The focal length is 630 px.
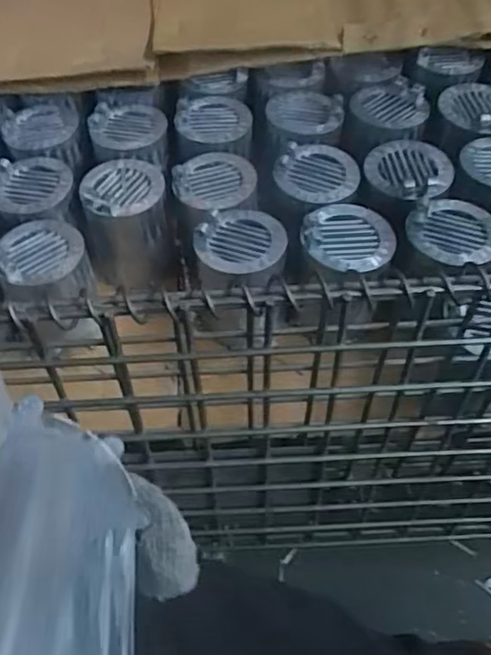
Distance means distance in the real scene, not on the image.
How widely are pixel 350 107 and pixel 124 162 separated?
25.2cm

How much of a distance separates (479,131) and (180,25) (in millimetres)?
353

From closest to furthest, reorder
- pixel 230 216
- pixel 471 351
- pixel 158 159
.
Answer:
pixel 471 351
pixel 230 216
pixel 158 159

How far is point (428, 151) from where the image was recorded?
630 millimetres

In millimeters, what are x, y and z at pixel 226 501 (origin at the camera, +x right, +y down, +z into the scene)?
(-19, 165, 613)

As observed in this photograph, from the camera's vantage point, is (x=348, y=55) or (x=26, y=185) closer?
(x=26, y=185)

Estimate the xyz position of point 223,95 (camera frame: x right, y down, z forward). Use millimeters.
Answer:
(-25, -265, 709)

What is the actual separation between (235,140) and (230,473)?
13.45 inches

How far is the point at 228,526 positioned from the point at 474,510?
23.8 cm

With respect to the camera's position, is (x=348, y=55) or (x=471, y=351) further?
(x=348, y=55)

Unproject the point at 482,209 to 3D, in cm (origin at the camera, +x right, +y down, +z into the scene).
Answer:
(21.9, -11.0, 59.3)

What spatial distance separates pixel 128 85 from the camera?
0.712 m

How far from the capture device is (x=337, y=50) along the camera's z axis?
70.3 centimetres

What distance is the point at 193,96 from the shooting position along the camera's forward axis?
713 mm

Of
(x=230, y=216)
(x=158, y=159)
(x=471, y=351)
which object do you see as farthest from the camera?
(x=158, y=159)

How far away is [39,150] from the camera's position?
0.667 m

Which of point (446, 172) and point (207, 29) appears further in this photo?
point (207, 29)

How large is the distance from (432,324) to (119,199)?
330mm

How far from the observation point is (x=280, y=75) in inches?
28.28

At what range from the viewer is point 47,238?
0.597 metres

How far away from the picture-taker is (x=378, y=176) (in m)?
0.622

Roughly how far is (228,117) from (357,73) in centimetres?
16.0

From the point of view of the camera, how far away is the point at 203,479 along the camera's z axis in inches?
22.60
